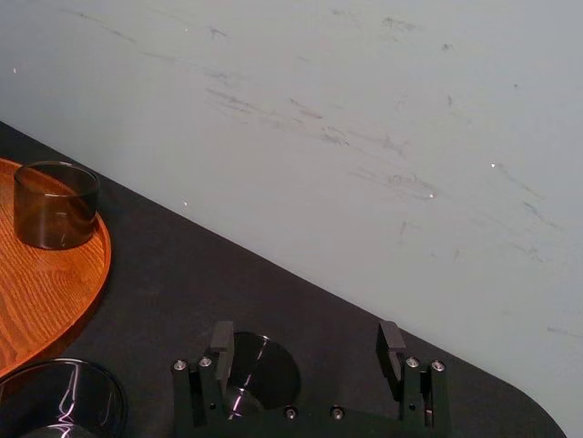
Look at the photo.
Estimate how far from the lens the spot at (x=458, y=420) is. 33.2 cm
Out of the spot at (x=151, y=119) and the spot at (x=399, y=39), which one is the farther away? the spot at (x=151, y=119)
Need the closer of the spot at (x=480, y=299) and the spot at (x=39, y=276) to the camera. the spot at (x=39, y=276)
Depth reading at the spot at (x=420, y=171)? 37.3 cm
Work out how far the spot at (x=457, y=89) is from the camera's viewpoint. 34.0 cm
